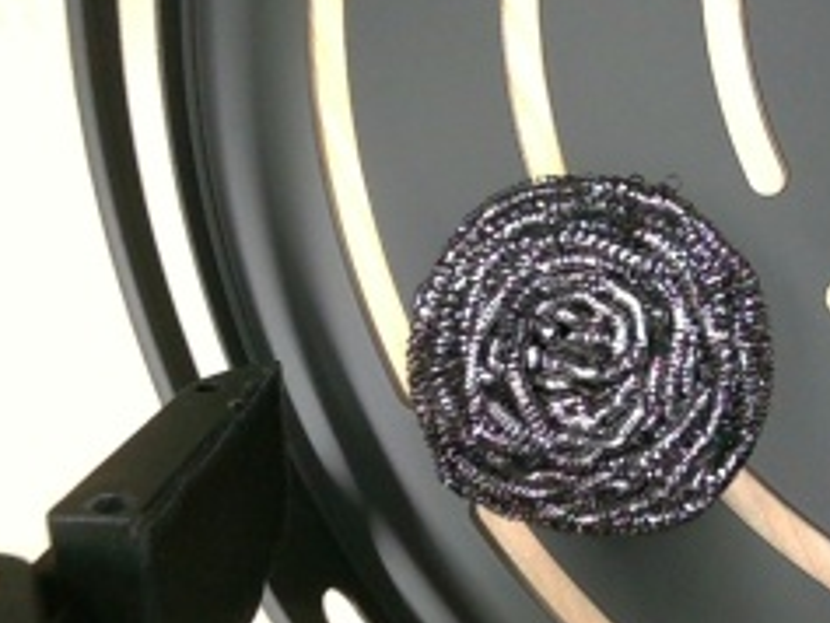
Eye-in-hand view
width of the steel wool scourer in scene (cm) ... 5.6
